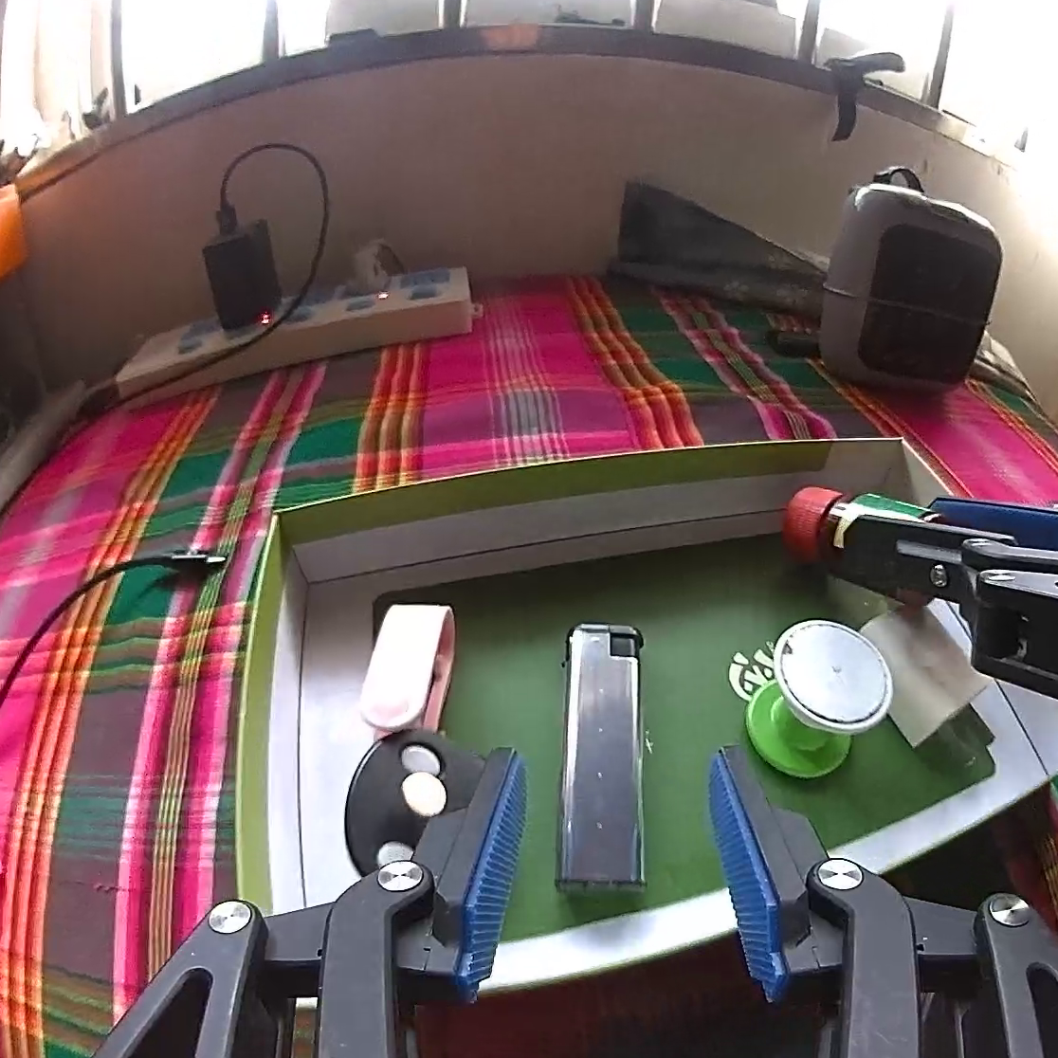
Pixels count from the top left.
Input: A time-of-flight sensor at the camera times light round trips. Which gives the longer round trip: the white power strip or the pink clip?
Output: the white power strip
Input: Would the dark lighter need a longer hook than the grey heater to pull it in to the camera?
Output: no
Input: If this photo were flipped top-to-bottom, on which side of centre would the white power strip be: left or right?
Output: left
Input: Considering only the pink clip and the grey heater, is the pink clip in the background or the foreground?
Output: the foreground
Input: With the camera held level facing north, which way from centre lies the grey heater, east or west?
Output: east
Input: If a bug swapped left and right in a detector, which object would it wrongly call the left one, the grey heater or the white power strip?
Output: the grey heater
